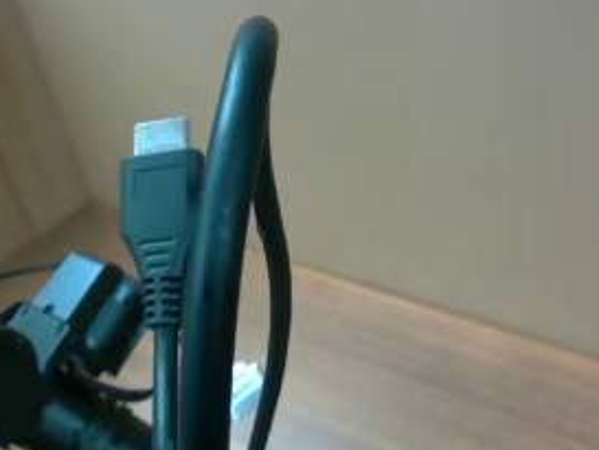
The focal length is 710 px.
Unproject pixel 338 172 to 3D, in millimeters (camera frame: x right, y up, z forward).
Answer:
(37, 54, 747)

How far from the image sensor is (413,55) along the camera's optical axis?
61.2 cm

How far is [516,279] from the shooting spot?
2.264 feet

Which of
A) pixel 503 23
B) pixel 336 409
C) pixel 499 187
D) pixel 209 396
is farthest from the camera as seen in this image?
pixel 336 409

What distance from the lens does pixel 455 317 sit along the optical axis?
75.6 centimetres

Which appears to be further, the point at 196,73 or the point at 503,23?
the point at 196,73

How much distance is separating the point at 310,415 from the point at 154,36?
1.450 ft

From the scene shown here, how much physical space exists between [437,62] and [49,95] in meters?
0.601

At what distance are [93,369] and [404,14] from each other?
0.374 metres

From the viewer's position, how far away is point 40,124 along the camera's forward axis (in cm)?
100.4

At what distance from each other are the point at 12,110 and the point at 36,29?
0.417 ft

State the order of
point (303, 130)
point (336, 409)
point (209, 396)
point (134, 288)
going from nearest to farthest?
point (209, 396)
point (134, 288)
point (336, 409)
point (303, 130)

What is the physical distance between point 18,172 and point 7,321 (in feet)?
2.067

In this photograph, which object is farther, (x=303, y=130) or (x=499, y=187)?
(x=303, y=130)

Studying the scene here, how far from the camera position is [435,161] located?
0.665 meters

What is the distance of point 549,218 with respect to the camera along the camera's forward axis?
0.630 meters

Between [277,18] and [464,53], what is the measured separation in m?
0.183

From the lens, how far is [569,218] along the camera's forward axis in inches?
24.36

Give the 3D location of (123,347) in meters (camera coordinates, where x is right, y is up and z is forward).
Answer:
(-0.112, -0.078, 0.439)

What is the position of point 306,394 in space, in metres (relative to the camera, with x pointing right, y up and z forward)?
(0.004, -0.166, 0.704)

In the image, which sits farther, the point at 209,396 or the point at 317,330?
the point at 317,330

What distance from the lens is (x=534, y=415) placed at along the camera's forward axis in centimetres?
64.5

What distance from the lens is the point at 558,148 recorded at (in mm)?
587
